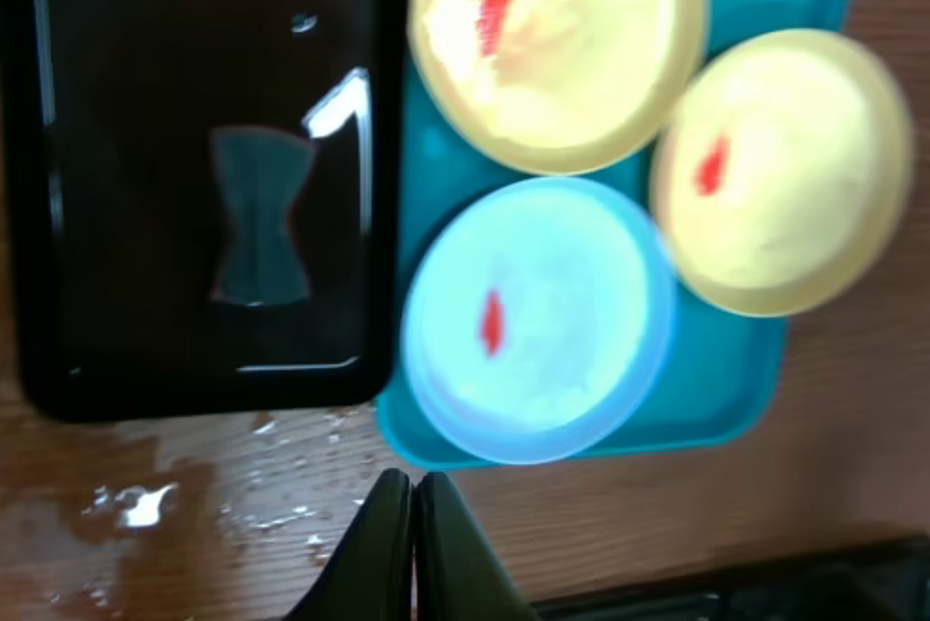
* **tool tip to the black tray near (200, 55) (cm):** 29.2
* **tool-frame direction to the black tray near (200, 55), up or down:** up
